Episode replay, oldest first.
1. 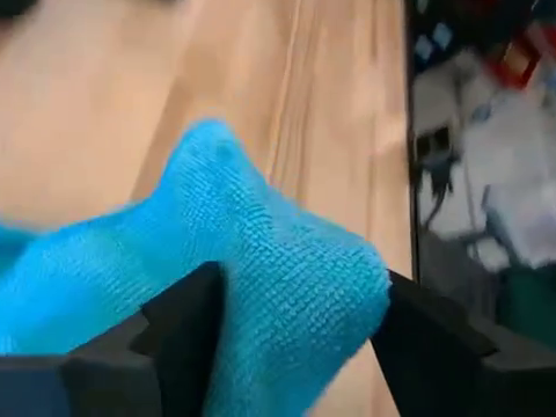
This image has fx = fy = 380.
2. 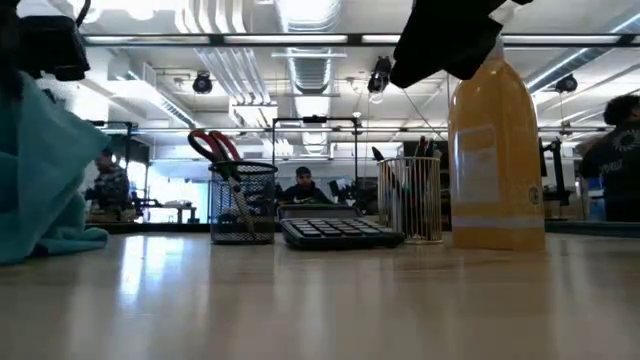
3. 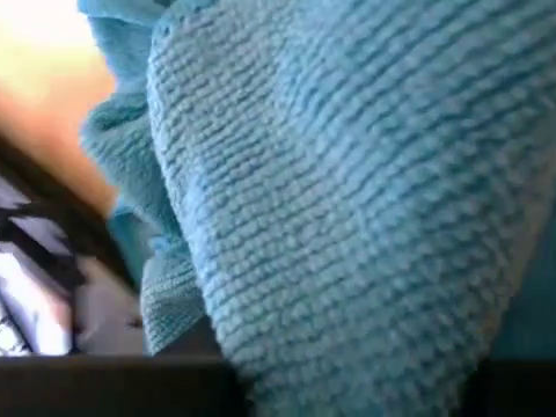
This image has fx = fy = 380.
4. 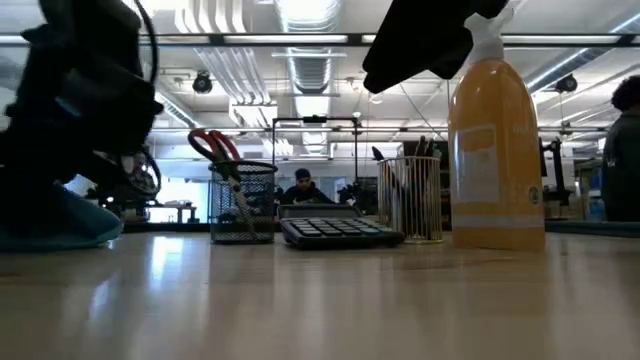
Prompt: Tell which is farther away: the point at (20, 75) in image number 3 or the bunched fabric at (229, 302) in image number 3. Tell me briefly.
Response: It would be the point at (20, 75) in image number 3.

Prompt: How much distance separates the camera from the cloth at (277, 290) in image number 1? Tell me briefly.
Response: Its depth is about 8.6 cm.

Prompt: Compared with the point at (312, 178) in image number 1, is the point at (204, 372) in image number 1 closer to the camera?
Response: Yes.

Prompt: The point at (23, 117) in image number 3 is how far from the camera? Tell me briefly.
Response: The depth is 15.9 cm.

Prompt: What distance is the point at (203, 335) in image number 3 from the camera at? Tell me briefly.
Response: Maybe 6.3 cm.

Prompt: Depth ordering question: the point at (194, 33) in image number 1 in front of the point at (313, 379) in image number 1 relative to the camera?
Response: No.

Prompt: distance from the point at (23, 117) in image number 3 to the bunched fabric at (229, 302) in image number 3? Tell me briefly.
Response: Roughly 15.4 cm in a straight line.

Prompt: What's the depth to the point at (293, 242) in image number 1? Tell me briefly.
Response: The point at (293, 242) in image number 1 sits about 9.0 cm away.

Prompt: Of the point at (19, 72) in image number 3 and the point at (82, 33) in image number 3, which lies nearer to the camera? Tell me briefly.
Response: The point at (82, 33) in image number 3 is closer.

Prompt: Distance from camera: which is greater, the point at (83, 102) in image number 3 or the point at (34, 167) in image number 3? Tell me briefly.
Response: The point at (34, 167) in image number 3, it's more distant.

